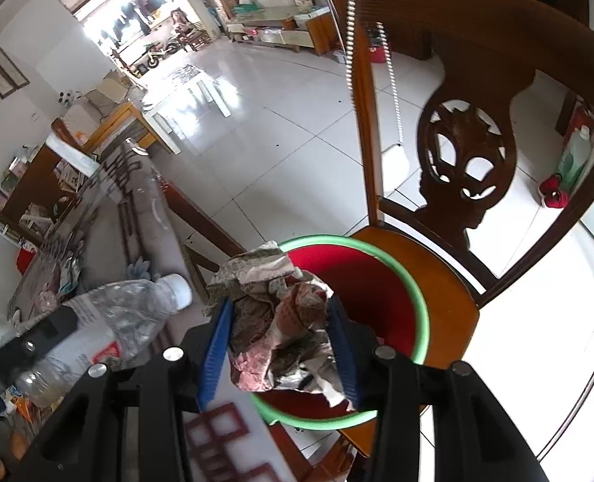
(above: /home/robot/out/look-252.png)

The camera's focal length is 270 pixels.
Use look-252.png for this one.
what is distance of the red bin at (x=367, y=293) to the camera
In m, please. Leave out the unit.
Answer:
0.39
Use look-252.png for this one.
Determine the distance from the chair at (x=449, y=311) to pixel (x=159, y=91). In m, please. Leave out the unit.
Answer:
2.33
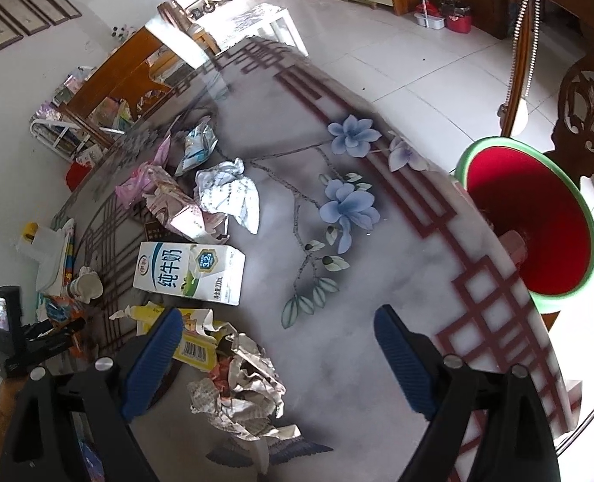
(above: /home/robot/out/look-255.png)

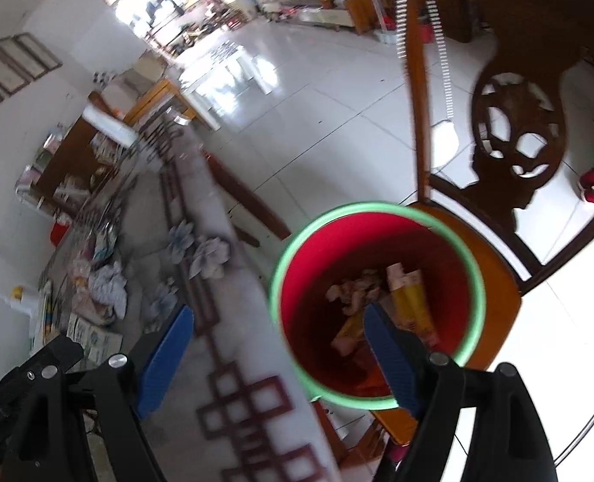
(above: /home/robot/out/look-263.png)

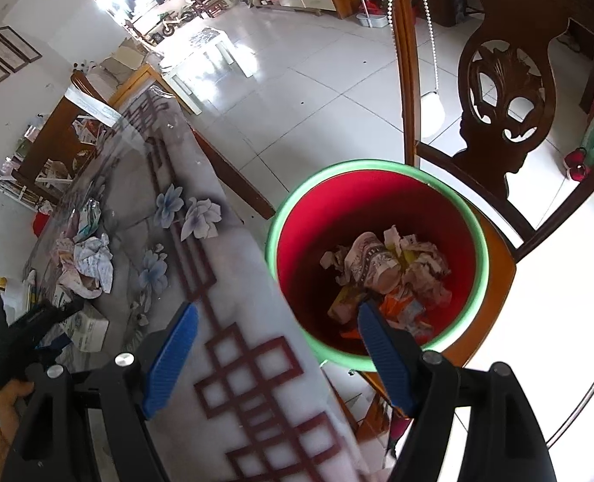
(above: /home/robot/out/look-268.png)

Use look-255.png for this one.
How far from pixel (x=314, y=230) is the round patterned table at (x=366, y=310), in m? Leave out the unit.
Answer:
0.09
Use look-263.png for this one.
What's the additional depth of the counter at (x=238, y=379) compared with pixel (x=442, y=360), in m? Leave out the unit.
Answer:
0.14
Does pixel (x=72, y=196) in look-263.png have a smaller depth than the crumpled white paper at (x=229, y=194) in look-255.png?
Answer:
no
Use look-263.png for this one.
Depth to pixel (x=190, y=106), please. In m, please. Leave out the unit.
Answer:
1.68
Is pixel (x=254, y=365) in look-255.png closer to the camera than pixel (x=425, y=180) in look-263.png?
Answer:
yes
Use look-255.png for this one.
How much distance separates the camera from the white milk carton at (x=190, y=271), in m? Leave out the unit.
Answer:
0.23
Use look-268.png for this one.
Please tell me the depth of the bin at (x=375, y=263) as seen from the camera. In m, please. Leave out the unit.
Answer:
0.35
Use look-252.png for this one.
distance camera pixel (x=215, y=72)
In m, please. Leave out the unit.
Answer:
2.53
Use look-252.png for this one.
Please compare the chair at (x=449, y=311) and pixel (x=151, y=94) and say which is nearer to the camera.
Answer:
chair at (x=449, y=311)
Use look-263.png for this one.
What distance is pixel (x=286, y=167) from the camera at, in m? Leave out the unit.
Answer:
1.37
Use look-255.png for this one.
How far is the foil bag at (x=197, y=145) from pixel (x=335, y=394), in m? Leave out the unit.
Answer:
0.33
